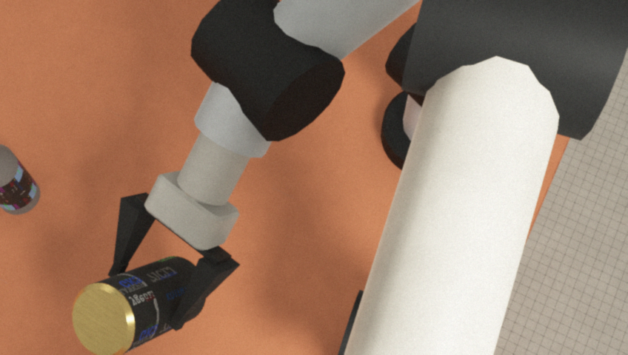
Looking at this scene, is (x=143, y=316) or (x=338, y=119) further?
(x=338, y=119)

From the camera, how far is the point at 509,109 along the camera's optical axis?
34.5 centimetres

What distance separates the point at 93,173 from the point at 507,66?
673mm

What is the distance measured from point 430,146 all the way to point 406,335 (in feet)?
0.284

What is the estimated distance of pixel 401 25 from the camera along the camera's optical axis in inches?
39.85

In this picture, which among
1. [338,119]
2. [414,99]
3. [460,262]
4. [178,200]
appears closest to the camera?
[460,262]

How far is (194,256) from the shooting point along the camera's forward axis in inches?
34.56

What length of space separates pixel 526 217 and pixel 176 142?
647 mm

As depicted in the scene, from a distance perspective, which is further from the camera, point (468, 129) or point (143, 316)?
point (143, 316)

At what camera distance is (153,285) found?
0.684 meters

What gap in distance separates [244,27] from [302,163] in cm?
34.8

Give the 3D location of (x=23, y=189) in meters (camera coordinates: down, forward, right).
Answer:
(0.014, 0.864, -0.325)

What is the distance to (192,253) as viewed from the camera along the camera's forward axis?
879 millimetres

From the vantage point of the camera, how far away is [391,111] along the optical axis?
0.917m

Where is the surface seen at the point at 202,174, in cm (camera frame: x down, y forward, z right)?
(-0.2, 64.1, -9.2)

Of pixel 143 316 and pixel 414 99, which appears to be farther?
pixel 414 99

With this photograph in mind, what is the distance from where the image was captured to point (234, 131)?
2.027ft

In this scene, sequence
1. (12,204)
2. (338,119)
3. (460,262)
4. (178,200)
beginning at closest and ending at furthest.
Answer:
(460,262) < (178,200) < (12,204) < (338,119)

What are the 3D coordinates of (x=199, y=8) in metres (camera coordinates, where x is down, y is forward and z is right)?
(-0.224, 1.024, -0.151)

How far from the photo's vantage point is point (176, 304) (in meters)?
0.701

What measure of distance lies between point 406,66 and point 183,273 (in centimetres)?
42.0

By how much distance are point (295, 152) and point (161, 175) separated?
29.2 cm

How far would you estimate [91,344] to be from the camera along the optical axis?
2.166ft
